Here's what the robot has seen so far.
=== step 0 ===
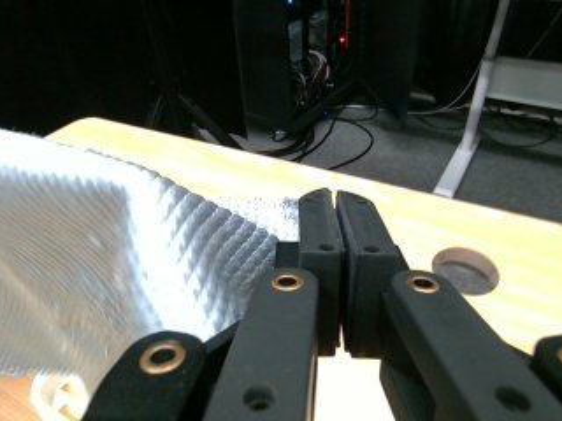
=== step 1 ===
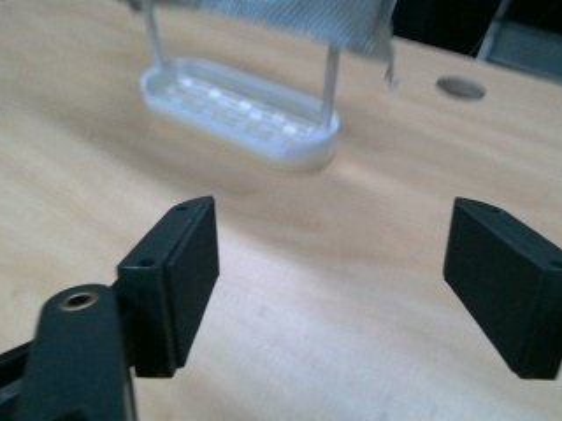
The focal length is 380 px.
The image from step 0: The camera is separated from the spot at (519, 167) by 5 feet.
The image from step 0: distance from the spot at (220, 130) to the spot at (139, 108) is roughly 1 foot
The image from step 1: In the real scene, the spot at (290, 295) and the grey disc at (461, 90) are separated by 1 foot, point to point.
